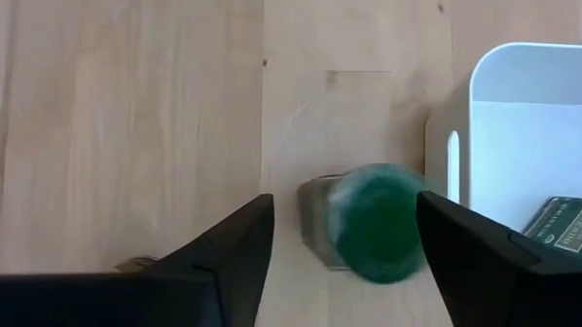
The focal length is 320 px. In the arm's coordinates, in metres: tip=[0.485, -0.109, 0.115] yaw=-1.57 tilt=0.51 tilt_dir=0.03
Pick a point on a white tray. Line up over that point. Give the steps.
White tray: at (527, 103)
Spot straight below the gripper: (341, 206)
Error right in the picture: about 0.141 m
Error up in the picture: about 0.070 m
Picture right, in the arm's axes = (cos(yaw), sin(yaw)) = (cos(-1.57), sin(-1.57)) = (0.001, -1.000)
Picture up, in the arm's axes = (-sin(yaw), cos(yaw)) = (1.000, 0.001)
Move = error right * picture right + error up * picture up = 0.141 * (0.001, -1.000) + 0.070 * (1.000, 0.001) = (0.070, -0.141) m
Goal = tip + move = (0.485, -0.109) + (0.070, -0.141) = (0.555, -0.250) m
Distance to move = sqrt(0.070^2 + (-0.141)^2) = 0.157 m
Lined up to begin with (within 0.02 m)? 0.157 >= 0.02, so no
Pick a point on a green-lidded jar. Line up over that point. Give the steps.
Green-lidded jar: at (375, 224)
Spot straight below the gripper: (341, 206)
Error right in the picture: about 0.012 m
Error up in the picture: about -0.007 m
Picture right, in the arm's axes = (cos(yaw), sin(yaw)) = (cos(-1.57), sin(-1.57)) = (0.001, -1.000)
Picture up, in the arm's axes = (-sin(yaw), cos(yaw)) = (1.000, 0.001)
Move = error right * picture right + error up * picture up = 0.012 * (0.001, -1.000) + (-0.007) * (1.000, 0.001) = (-0.007, -0.012) m
Goal = tip + move = (0.485, -0.109) + (-0.007, -0.012) = (0.478, -0.121) m
Distance to move = sqrt((-0.007)^2 + (-0.012)^2) = 0.014 m
Lined up to begin with (within 0.02 m)? 0.014 < 0.02, so yes
